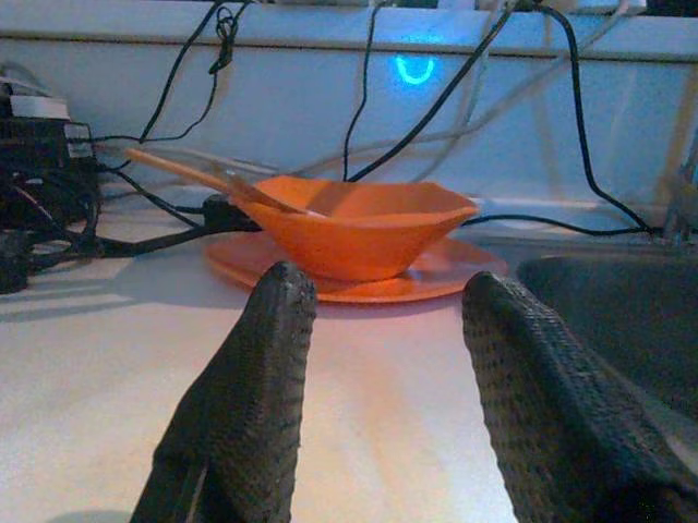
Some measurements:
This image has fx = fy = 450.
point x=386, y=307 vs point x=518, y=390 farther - point x=386, y=307
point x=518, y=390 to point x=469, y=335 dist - 3.0 cm
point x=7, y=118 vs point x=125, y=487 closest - point x=125, y=487
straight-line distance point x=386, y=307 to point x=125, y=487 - 18.0 cm
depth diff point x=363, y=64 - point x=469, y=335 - 37.3 cm
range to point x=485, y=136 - 49.6 cm
